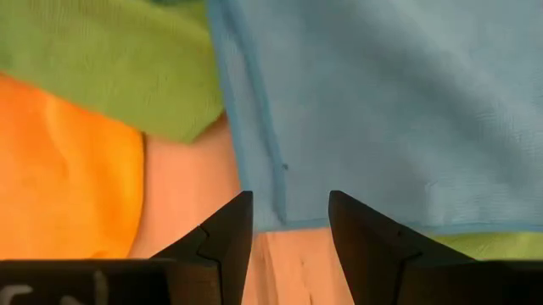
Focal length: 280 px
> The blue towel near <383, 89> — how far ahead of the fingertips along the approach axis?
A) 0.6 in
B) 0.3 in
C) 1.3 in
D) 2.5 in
D) 2.5 in
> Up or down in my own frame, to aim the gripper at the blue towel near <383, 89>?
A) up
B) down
A) up
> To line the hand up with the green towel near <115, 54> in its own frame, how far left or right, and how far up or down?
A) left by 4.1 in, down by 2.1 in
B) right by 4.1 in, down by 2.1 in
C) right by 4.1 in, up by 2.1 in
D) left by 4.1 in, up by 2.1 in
D) left by 4.1 in, up by 2.1 in
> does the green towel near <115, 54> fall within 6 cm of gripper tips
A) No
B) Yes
A) No
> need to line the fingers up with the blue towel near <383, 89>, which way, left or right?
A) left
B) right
B) right
